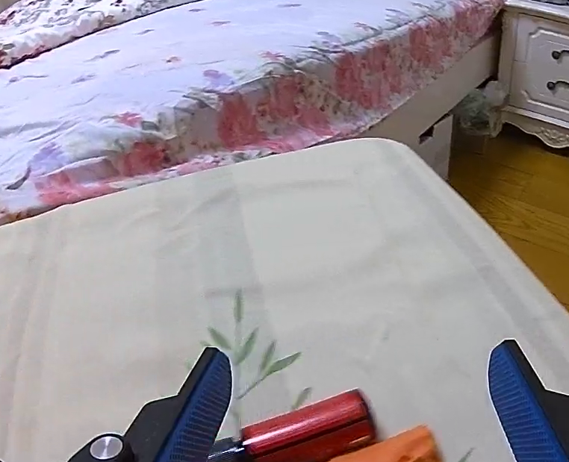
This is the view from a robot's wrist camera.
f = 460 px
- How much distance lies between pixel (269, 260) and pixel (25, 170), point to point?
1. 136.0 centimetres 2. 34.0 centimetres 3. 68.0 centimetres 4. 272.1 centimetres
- 2.
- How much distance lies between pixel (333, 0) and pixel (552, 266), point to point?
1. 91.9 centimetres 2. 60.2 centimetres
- 1.
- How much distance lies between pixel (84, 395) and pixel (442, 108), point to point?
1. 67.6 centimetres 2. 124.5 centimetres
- 2.
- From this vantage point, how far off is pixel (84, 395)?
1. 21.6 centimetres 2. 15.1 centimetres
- 1.
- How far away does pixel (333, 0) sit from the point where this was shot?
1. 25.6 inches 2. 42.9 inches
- 2.
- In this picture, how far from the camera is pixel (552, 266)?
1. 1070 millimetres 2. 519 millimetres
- 1.
